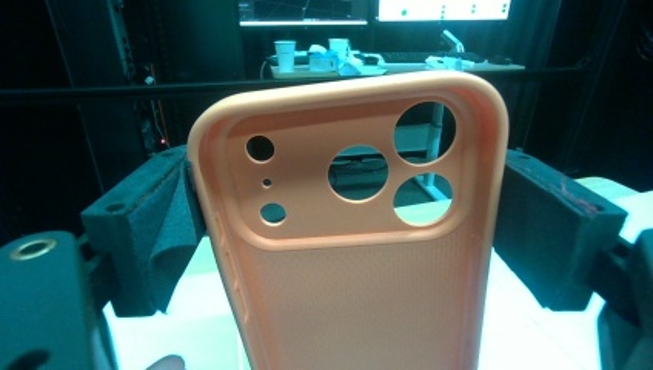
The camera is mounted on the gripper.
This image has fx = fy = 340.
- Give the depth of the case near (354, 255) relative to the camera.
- 3.8 inches.
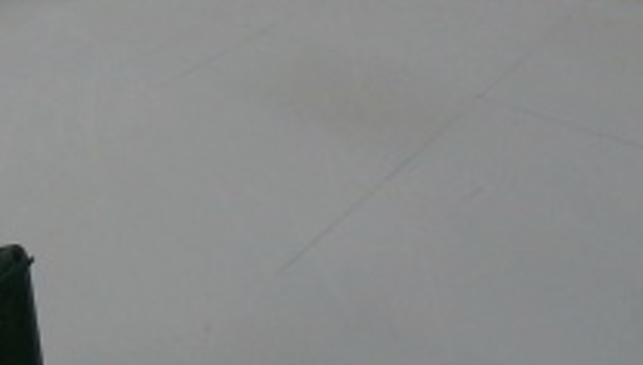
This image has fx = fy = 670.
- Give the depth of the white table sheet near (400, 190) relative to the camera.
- 9.4 inches.
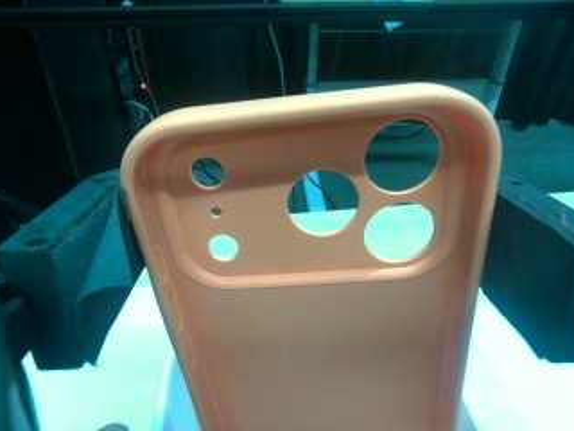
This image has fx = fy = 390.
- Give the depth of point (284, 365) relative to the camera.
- 4.1 inches.
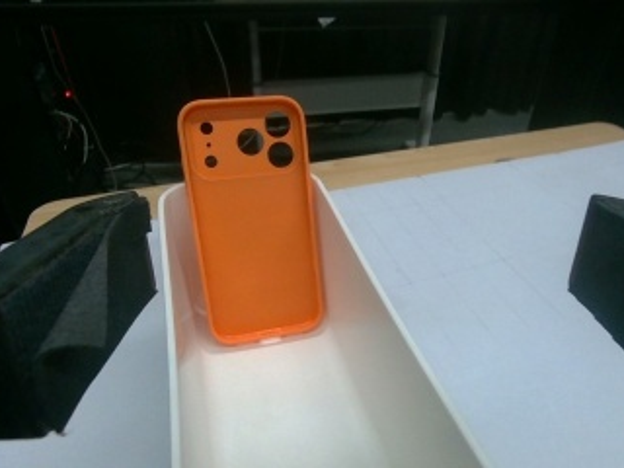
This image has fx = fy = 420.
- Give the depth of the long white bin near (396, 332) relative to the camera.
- 7.1 inches.
